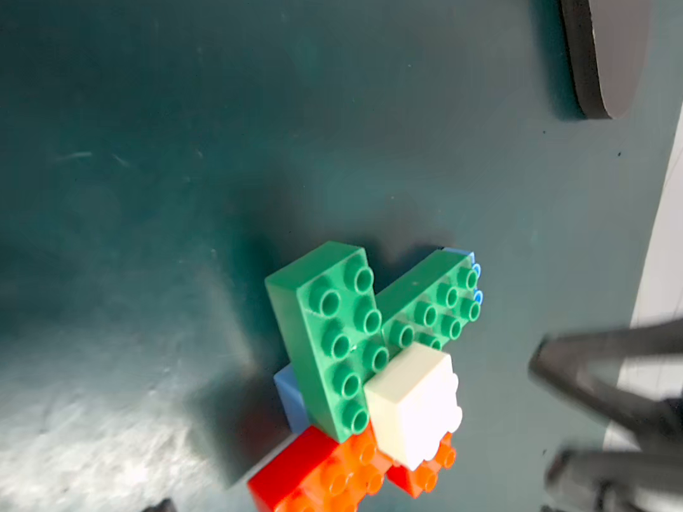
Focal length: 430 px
Operator: For a two-finger grasp, how wide is the white square brick located at (413, 389)?
Robot: About 3.8 centimeters.
Operator: Could a parallel gripper set to 1.4 centimeters close around the green lego brick located at (320, 291)?
Robot: No.
Operator: What's the physical length of the green lego brick located at (320, 291)?
Robot: About 6.2 centimeters.
Operator: How far is the green lego brick located at (320, 291) from the white square brick located at (413, 389)?
Robot: About 4.8 centimeters.
